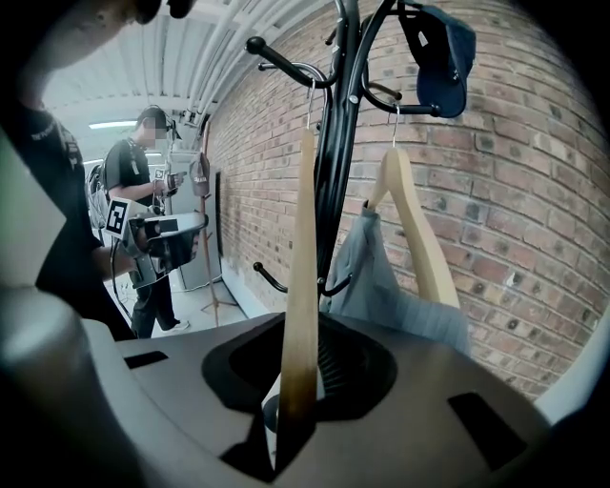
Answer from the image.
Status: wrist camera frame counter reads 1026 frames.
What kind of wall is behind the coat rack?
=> A brick wall
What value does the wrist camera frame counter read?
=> The wrist camera frame counter reads 1026 frames.
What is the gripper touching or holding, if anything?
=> A wooden hanger
The spot near (334, 144) is how far from the camera?
=> 163 mm
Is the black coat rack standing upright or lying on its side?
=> The coat rack is standing upright.
